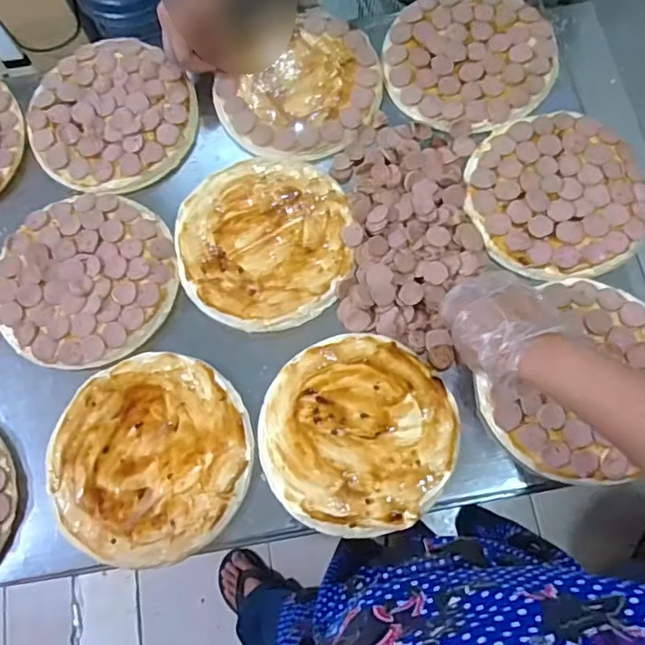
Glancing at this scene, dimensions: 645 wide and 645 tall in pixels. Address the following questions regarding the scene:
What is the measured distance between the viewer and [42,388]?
0.60 meters

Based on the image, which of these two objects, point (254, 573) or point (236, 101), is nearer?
point (236, 101)

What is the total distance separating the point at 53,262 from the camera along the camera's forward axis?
2.081 ft

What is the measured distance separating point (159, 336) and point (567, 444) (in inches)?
17.09

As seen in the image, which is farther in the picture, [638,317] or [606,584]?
[638,317]

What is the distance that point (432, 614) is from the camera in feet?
1.03

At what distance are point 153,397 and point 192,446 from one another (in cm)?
6.7

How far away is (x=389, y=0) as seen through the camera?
860mm

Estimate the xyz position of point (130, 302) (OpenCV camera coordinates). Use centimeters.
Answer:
(-20.7, -2.1, 60.8)

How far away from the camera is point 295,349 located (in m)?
0.61

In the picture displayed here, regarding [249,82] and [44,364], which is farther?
[249,82]

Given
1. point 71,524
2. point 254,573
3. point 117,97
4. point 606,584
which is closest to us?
point 606,584

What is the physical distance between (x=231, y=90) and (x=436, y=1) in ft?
0.92

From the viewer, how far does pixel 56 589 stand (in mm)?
1289

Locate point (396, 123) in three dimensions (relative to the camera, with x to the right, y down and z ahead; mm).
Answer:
(89, -239, 679)

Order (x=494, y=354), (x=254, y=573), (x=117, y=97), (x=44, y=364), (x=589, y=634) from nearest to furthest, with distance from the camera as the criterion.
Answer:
(x=589, y=634) < (x=494, y=354) < (x=44, y=364) < (x=117, y=97) < (x=254, y=573)

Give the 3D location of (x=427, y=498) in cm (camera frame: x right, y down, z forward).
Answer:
(10.0, 16.9, 54.3)

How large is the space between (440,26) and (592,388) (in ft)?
1.65

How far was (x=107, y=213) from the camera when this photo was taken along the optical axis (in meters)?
0.64

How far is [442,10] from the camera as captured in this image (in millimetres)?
702

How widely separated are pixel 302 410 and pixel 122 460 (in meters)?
0.19

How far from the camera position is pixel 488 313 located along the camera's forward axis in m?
0.49

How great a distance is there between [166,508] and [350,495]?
0.18 m
